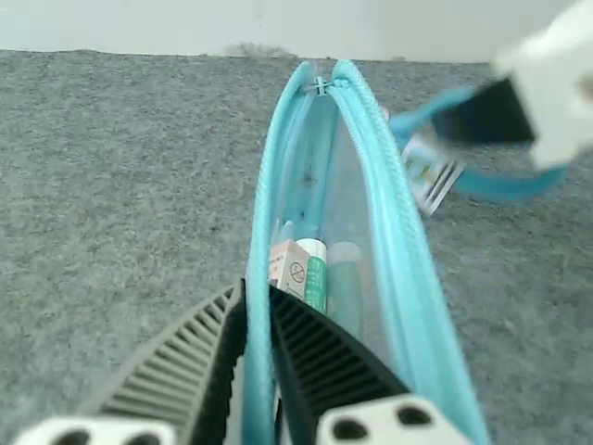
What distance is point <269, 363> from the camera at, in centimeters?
11.2
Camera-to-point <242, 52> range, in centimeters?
50.8
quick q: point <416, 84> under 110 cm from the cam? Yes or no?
Yes
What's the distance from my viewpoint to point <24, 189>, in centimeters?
33.8
